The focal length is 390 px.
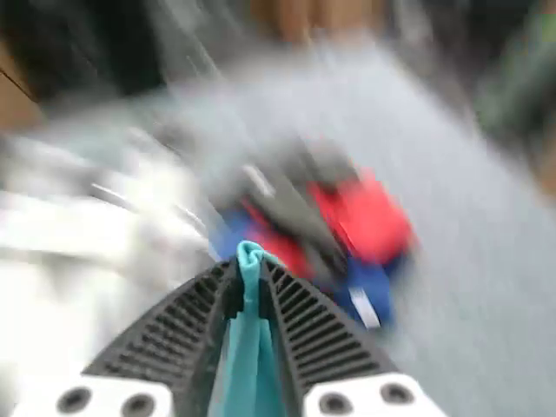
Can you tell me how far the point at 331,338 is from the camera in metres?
0.09

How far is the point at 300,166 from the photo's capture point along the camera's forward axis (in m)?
0.47

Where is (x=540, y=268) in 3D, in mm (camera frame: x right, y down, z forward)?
(291, 70, 430)

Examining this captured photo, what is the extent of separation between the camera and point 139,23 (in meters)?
1.11

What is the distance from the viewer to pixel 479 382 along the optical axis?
0.36m

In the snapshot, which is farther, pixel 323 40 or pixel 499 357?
pixel 323 40

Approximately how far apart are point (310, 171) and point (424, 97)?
11.06 inches

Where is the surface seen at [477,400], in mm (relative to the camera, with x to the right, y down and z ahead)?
(181, 174, 349)

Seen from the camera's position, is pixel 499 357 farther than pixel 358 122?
No

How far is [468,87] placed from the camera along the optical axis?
6.241ft

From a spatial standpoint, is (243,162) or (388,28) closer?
(243,162)

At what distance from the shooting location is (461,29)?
2.13m

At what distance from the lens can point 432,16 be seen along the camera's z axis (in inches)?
88.01

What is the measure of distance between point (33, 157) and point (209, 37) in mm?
1735

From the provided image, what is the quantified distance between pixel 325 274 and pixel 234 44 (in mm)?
1922

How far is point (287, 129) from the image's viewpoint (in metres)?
0.58

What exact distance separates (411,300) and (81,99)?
1479mm

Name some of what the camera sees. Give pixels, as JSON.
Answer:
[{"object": "teal shirt", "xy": [247, 287]}]
